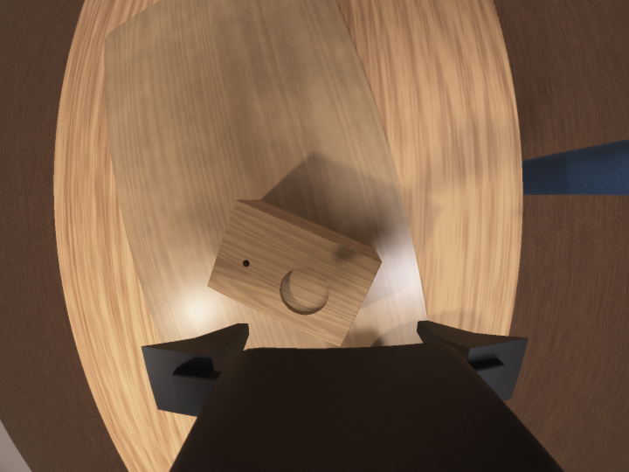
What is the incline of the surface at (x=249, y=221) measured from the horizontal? 0 degrees
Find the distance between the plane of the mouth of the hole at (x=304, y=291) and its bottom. 0.6cm
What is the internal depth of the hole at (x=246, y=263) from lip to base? 0.7cm
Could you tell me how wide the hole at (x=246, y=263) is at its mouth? 0.5cm
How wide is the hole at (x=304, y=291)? 3.3cm
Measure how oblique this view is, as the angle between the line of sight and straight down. 9 degrees
